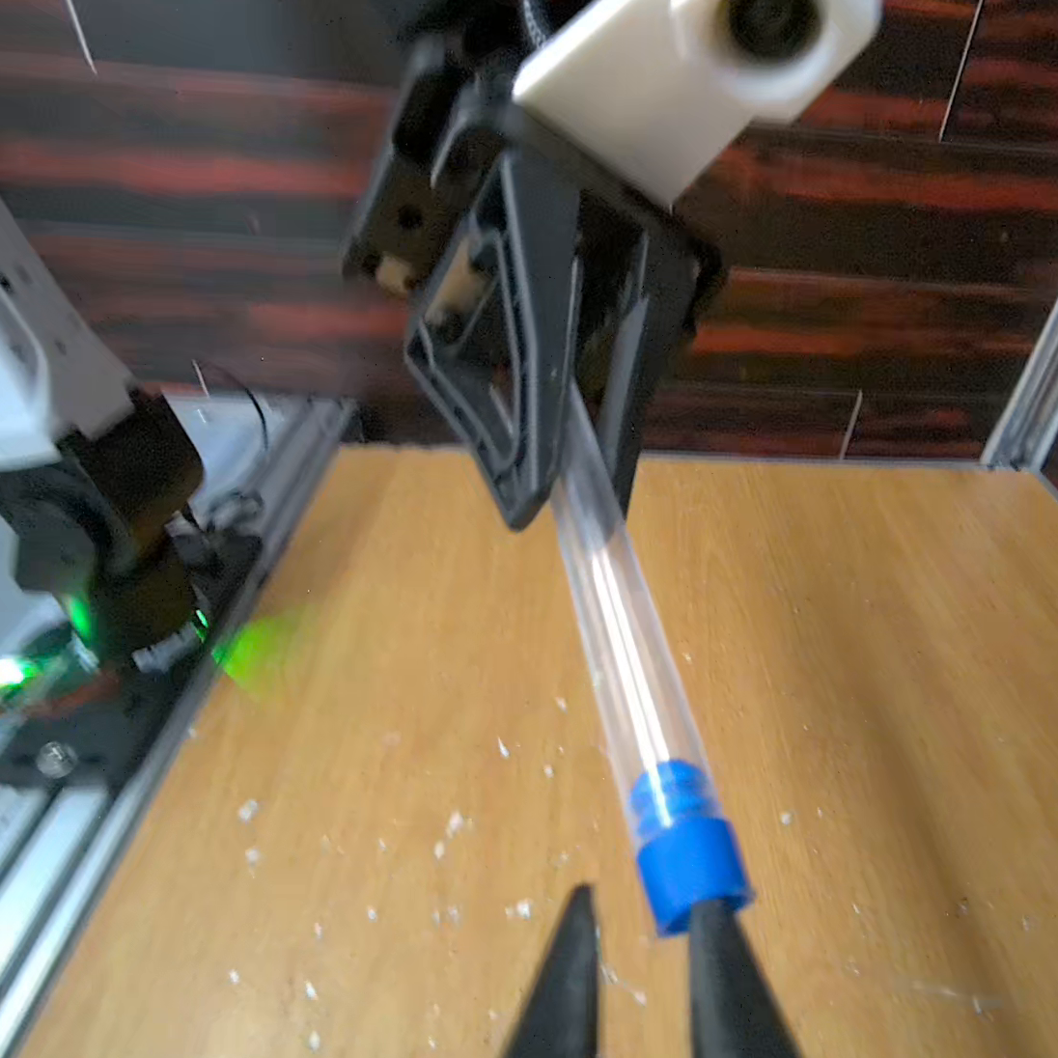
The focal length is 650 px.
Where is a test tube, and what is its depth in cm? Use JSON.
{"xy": [587, 517], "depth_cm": 14.0}
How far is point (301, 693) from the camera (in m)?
0.415
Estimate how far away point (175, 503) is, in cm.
38.7
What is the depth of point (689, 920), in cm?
8.8
